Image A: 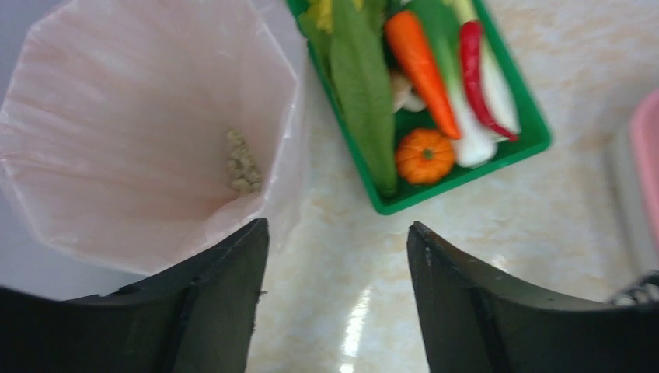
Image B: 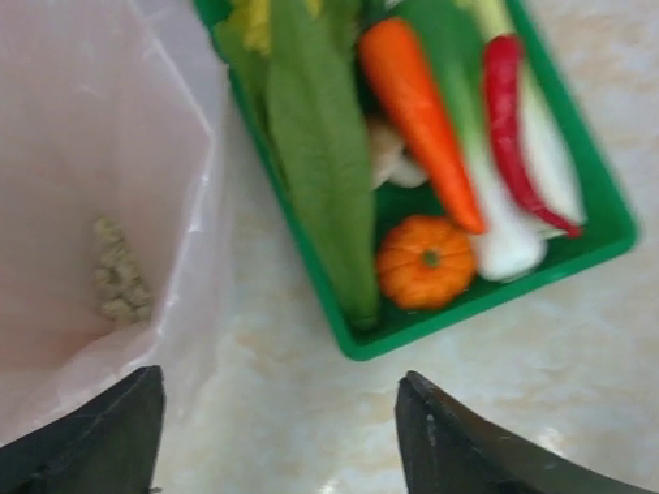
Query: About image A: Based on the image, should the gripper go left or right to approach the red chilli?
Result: right
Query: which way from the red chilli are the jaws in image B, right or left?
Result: left
